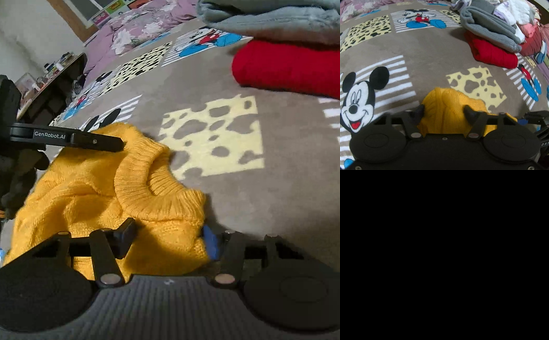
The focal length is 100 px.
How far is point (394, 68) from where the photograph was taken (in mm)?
215

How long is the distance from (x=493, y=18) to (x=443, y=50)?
0.695 feet

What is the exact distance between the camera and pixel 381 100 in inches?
6.55

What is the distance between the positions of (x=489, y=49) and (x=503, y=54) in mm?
66

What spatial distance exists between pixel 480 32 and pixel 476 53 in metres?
0.073

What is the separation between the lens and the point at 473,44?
303 mm

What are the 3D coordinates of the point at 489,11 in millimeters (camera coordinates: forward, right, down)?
(292, 188, -304)

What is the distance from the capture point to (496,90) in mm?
251

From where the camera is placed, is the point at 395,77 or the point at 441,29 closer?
the point at 395,77

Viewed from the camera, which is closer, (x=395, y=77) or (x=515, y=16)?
(x=395, y=77)

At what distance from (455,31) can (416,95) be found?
33.3cm

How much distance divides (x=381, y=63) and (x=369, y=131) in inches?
8.47

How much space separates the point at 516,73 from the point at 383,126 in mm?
445

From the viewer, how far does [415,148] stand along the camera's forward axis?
1.83 inches

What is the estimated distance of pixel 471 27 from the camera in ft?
0.856

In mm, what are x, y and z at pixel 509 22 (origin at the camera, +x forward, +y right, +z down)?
(280, 271, -259)

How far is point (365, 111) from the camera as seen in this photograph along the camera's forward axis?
0.471 feet

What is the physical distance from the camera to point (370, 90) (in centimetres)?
16.9

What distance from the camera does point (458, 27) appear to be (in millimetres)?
410

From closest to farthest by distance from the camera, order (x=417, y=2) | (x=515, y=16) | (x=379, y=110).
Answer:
(x=379, y=110)
(x=515, y=16)
(x=417, y=2)

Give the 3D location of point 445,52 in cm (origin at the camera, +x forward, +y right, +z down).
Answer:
(28.5, 0.2, -9.5)

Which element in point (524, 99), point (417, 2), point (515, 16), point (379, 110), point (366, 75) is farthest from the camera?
point (417, 2)

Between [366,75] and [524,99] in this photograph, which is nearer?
[366,75]
